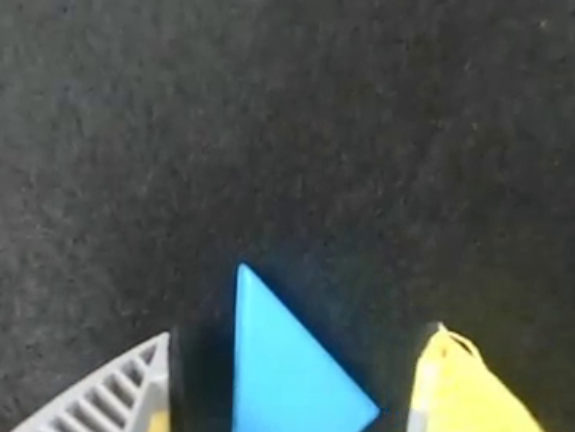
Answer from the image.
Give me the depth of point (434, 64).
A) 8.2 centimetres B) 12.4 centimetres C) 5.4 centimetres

B

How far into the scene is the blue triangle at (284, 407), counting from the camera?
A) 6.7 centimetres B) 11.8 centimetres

B

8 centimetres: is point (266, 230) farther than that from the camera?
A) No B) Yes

B

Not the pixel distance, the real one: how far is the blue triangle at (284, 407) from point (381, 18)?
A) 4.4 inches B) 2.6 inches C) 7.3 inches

B

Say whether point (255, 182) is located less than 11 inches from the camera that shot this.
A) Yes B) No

A

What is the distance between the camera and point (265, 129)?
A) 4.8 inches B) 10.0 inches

A

